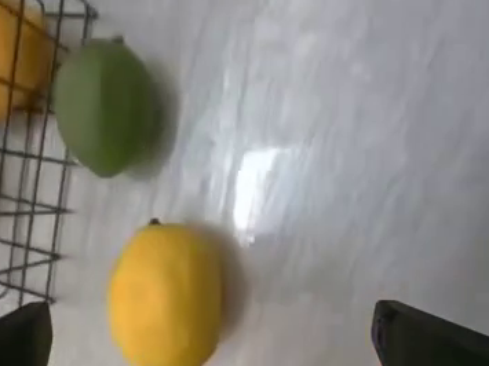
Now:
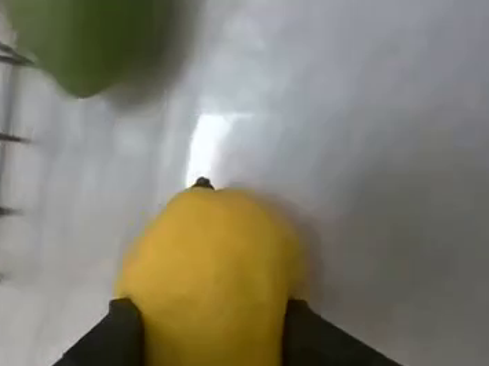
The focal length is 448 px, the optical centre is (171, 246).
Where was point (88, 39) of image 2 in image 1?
[99, 154]
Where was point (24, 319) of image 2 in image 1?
[75, 326]
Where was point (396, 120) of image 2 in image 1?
[302, 181]
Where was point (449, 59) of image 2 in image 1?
[332, 141]
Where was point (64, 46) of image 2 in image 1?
[86, 158]
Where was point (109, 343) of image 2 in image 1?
on the gripper
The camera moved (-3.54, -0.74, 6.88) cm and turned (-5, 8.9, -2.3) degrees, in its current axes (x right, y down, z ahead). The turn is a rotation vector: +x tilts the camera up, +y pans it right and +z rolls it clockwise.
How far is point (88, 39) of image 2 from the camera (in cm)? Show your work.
Match in image 1: (99, 154)
Lens distortion: small
With the camera's turn undone = (99, 154) rotated by (5, -8.9, 2.3) degrees = (27, 103)
Parallax in y = 103 − 39 = 64 px
Pixels from centre = 103 − 246 = -143 px
Depth = (focal length × move down − pixels from centre × move ahead) ÷ parallax = (448 × (-0.74) − (-143) × 6.88) ÷ 64 = (-331.52 − (-983.84)) ÷ 64 = 652.32 ÷ 64 = 10.2 cm
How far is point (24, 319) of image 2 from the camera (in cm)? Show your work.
Match in image 1: (75, 326)
Lens distortion: small
With the camera's turn undone = (75, 326) rotated by (5, -8.9, 2.3) degrees = (-2, 283)
Parallax in y = 283 − 319 = -36 px
Pixels from centre = 283 − 246 = 37 px
Depth = (focal length × move down − pixels from centre × move ahead) ÷ parallax = (448 × (-0.74) − 37 × 6.88) ÷ (-36) = (-331.52 − 254.56) ÷ (-36) = -586.08 ÷ (-36) = 16.3 cm
